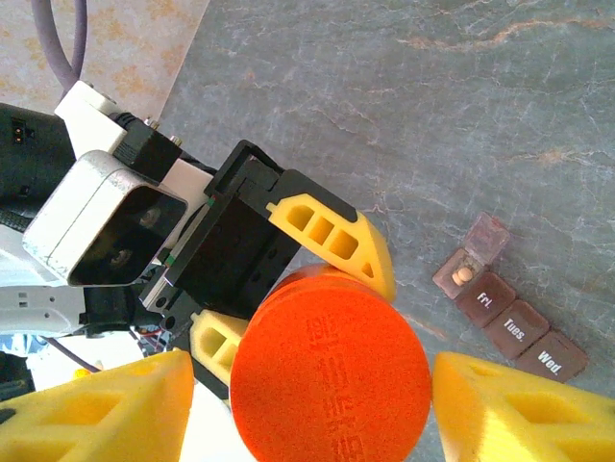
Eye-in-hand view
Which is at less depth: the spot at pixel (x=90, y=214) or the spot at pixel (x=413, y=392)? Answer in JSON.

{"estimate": "spot at pixel (x=413, y=392)"}

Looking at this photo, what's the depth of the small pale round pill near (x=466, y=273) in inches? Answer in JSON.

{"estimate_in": 12.0}

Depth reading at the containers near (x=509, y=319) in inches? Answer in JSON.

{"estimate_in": 10.7}

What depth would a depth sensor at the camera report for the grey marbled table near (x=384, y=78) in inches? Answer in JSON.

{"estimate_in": 14.9}

